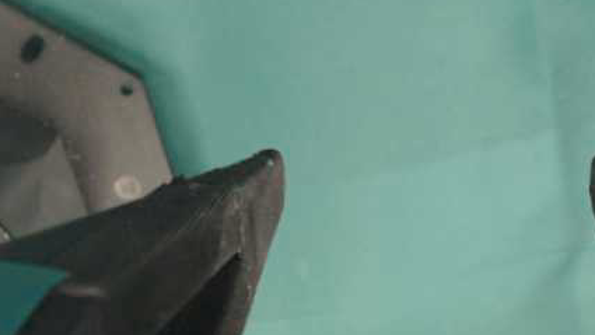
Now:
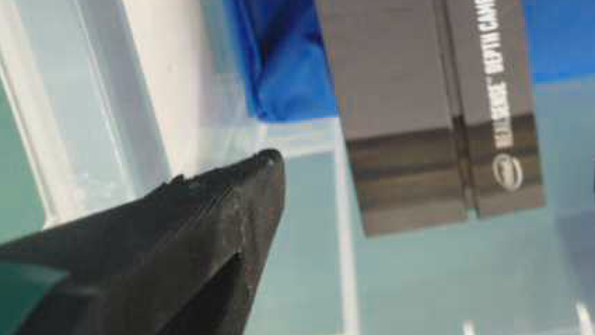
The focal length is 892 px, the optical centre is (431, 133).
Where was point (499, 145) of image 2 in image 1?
out of view
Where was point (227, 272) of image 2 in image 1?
on the gripper
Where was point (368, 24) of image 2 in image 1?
out of view
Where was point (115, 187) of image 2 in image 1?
out of view
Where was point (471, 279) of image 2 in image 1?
out of view
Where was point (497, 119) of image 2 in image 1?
out of view
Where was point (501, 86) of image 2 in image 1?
out of view
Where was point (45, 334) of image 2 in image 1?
on the gripper
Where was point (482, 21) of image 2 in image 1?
out of view
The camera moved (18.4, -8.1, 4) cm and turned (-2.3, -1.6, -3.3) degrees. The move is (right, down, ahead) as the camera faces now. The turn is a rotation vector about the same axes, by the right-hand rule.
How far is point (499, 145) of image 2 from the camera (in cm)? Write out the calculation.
Same point in image 1: out of view, so can't triangulate
Depth by eye ≈ 26.2 cm
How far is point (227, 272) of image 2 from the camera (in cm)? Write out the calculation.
Same point in image 1: it moves with the camera, so can't triangulate
Depth by eye ≈ 14.1 cm
